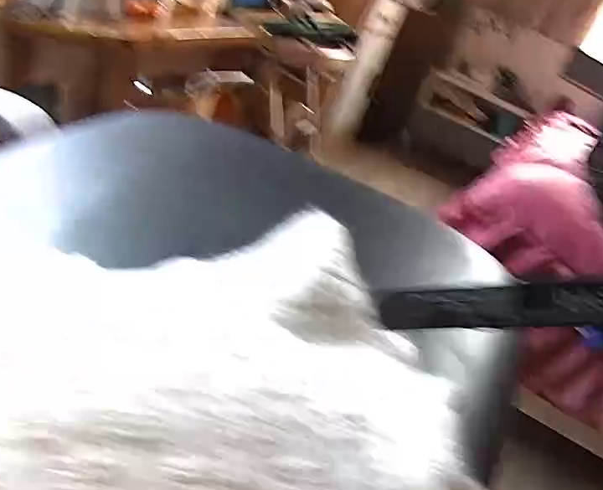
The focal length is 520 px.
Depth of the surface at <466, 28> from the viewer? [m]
Looks like 2.526 metres.
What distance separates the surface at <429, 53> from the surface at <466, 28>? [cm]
25.5 centimetres or so.
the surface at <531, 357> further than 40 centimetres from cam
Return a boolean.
True
